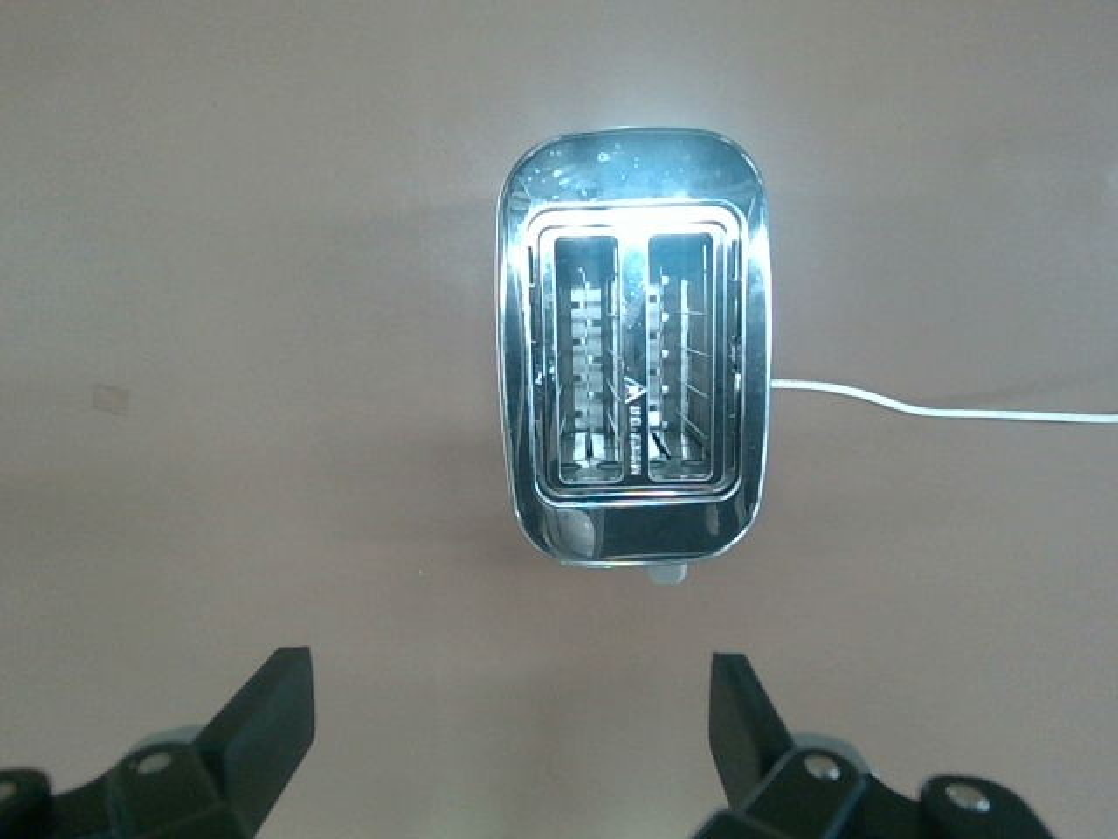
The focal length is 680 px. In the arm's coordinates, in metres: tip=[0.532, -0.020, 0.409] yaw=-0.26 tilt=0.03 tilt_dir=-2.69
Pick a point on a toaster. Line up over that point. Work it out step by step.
Toaster: pixel (633, 394)
Going straight down, the gripper lands at: (551, 468)
Gap right in the image ≈ 0.047 m
Gap up in the image ≈ 0.044 m
Image right, in the arm's axes = (cos(yaw), sin(yaw)) = (cos(-0.26), sin(-0.26)) = (0.966, -0.257)
Image up, in the arm's axes = (-sin(yaw), cos(yaw)) = (0.257, 0.966)
Move = gap right × image right + gap up × image up = 0.047 × (0.966, -0.257) + 0.044 × (0.257, 0.966) = (0.057, 0.030) m
New position = tip + move = (0.532, -0.020) + (0.057, 0.030) = (0.589, 0.010) m
Length of the move = √(0.057² + 0.030²) = 0.064 m
Lined up to begin with (within 0.02 m)? 0.064 ≥ 0.02, so no
